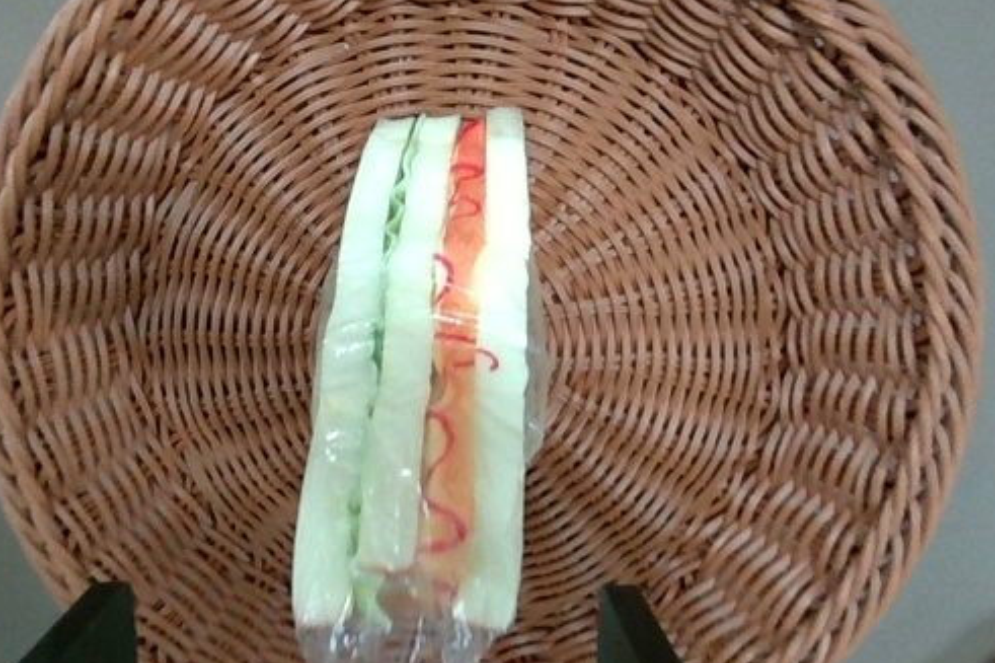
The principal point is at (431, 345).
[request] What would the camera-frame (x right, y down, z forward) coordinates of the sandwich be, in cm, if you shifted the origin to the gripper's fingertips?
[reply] 1.0, -4.0, 1.5
